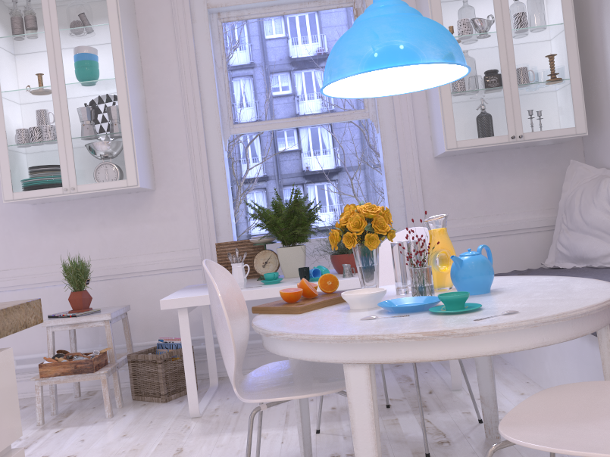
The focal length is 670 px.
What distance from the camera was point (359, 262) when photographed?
7.86 feet

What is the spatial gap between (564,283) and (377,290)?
61 cm

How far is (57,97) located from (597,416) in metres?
3.43

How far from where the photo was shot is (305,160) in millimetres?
7648

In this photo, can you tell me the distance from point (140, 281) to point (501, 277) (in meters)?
2.53

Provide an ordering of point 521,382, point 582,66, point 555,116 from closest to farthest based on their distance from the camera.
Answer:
1. point 521,382
2. point 555,116
3. point 582,66

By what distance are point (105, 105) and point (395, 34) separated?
2191 mm

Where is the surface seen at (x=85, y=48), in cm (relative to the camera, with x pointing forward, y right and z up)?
(392, -129, 106)

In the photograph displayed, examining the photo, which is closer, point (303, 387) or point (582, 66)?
point (303, 387)

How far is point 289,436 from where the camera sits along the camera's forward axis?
294 centimetres

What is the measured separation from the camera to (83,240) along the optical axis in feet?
14.2

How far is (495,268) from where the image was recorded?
430 cm

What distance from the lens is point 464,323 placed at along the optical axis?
1680 millimetres

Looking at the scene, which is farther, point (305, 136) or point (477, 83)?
point (305, 136)

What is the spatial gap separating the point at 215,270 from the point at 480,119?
7.52ft

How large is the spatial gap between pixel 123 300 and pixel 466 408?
91.6 inches

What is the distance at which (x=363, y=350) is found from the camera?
5.58ft

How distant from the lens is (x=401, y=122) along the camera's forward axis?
429 centimetres

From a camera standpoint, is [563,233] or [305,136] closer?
[563,233]

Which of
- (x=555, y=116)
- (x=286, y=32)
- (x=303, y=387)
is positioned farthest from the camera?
(x=286, y=32)

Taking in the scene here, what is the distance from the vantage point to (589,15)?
3.97 m

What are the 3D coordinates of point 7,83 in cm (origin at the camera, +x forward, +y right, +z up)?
(393, -176, 86)

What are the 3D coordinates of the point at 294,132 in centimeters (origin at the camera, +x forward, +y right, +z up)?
(764, -12, 109)
